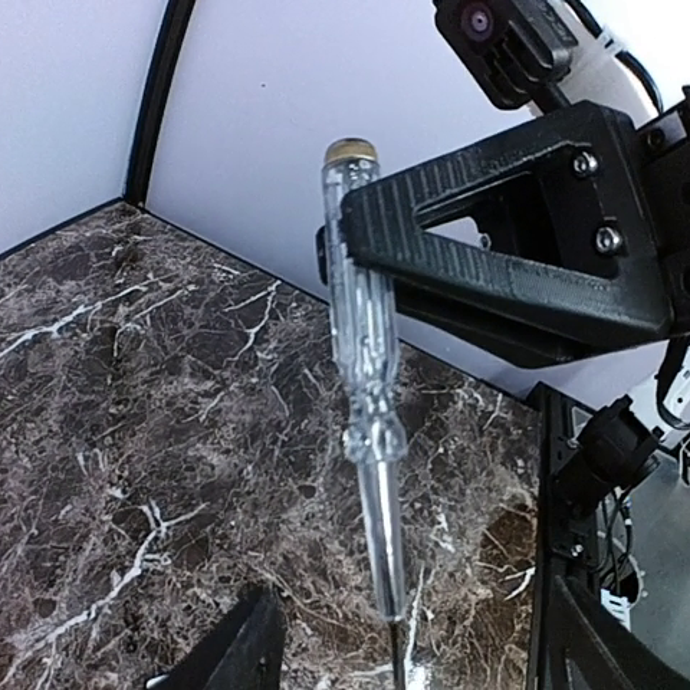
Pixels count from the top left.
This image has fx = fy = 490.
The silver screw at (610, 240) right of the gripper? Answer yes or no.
Yes

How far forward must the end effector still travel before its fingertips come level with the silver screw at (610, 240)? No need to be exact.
Approximately 0.05 meters

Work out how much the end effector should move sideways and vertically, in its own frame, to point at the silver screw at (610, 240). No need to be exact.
Right: 0.05 meters, up: 0.06 meters

